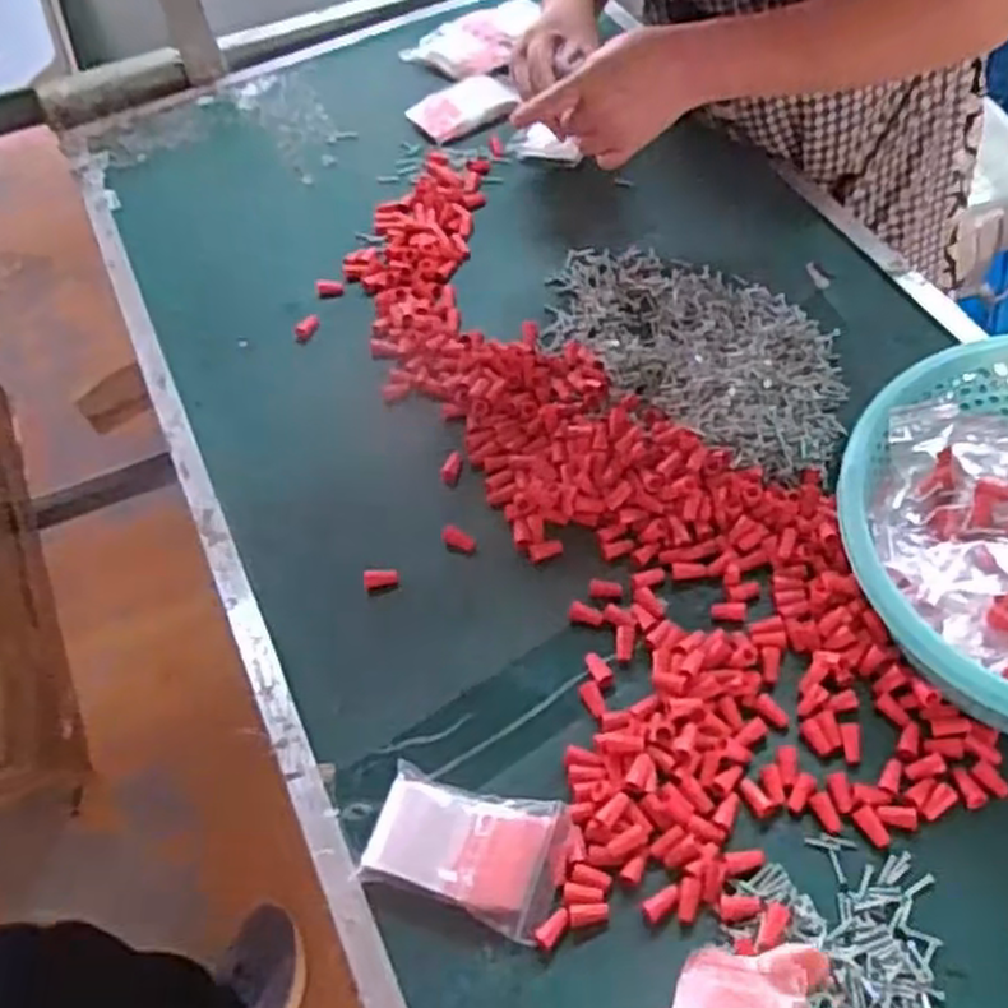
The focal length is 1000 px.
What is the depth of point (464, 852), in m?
0.57
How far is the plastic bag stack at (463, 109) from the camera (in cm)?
100.2
